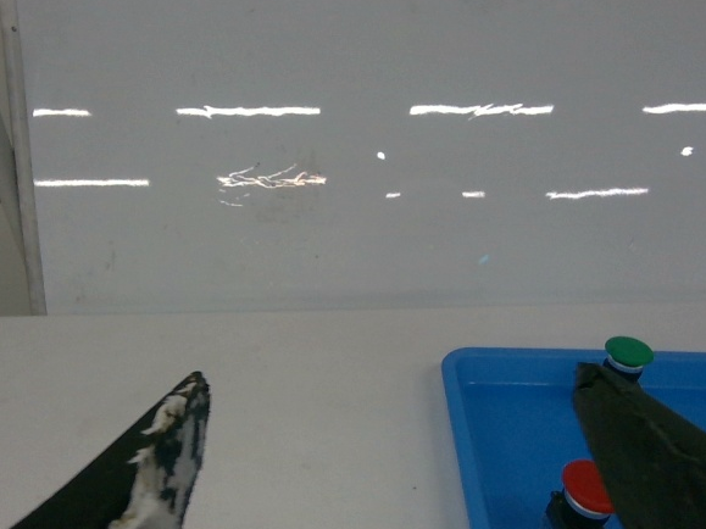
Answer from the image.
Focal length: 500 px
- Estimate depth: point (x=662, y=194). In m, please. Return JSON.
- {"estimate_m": 0.641}
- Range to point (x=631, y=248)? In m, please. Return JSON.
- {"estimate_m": 0.654}
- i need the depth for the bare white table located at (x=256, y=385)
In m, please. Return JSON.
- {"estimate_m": 0.504}
